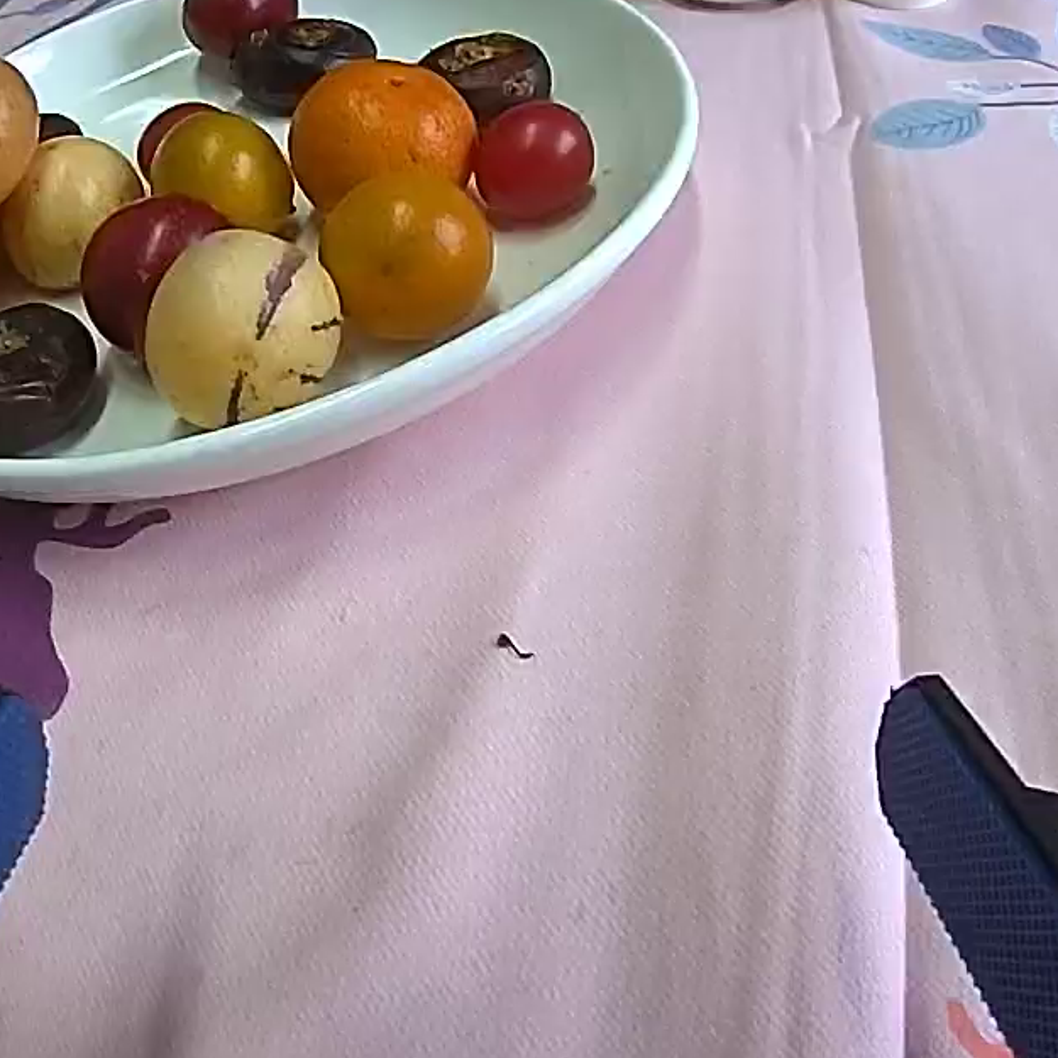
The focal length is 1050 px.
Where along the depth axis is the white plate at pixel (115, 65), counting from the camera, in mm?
About 350 mm.
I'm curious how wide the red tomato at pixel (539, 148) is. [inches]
Best guess: 1 in.
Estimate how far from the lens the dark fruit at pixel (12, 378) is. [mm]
212 mm from the camera.
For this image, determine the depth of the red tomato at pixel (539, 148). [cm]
25 cm from the camera.
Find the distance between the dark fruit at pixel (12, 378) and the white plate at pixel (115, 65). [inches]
About 7 in, straight-line.
